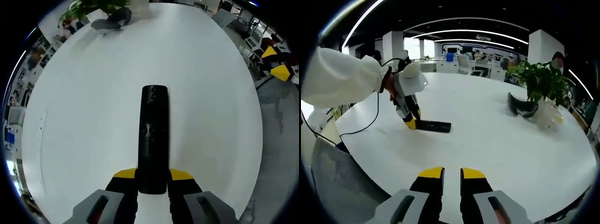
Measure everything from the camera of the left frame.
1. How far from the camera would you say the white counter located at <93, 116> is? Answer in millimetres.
154 mm
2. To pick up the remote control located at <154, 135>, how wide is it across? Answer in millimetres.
36 mm
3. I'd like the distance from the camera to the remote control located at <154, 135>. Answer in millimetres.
115 mm
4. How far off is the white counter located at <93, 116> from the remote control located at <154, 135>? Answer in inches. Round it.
5 in
